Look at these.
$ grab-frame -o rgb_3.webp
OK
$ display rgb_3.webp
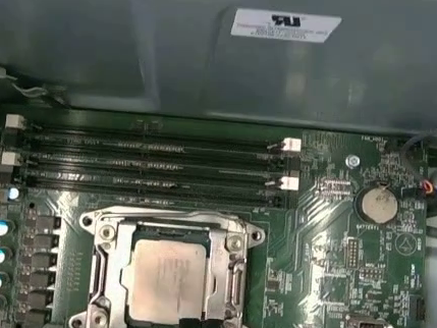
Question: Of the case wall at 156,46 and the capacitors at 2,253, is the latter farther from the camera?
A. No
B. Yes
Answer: B

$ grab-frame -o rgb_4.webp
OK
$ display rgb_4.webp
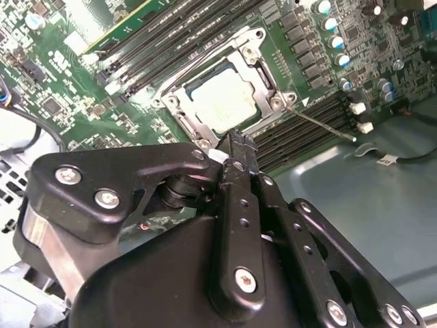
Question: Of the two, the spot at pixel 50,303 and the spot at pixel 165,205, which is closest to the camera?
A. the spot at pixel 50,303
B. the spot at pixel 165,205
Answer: B

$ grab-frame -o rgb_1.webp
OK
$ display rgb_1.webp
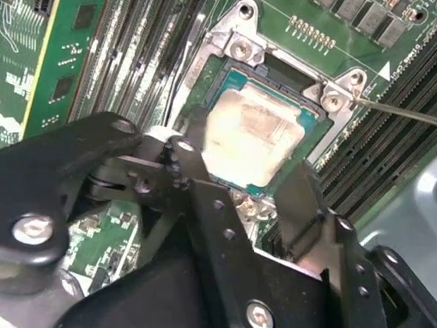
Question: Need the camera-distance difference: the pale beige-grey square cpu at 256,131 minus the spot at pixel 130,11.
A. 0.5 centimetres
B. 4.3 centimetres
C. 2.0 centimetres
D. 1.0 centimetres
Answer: C

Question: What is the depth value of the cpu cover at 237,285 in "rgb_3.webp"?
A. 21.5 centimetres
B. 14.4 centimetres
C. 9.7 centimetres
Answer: A

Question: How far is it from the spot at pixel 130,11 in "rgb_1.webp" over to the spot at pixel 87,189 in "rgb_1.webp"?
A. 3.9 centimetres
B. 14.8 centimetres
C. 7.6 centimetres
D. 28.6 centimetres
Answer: C

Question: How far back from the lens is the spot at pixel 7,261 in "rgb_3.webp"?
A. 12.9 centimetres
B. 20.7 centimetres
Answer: B

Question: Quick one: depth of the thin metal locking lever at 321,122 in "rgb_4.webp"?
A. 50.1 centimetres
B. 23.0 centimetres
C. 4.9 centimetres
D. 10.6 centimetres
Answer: B

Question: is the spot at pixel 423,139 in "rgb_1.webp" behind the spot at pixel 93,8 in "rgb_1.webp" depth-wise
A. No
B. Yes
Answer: B

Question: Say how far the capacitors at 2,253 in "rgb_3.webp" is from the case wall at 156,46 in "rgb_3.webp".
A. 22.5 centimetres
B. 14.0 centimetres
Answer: B

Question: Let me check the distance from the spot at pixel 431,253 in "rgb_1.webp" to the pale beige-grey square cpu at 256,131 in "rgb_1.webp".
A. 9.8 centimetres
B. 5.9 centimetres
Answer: A

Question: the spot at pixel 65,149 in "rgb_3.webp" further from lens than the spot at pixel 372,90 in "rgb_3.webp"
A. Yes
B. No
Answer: A

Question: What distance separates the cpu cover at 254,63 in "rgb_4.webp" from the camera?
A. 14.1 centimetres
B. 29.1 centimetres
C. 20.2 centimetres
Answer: C

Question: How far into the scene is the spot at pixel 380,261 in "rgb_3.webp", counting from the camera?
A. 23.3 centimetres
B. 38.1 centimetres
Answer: A

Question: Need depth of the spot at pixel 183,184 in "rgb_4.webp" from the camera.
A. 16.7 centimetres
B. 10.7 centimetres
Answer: B

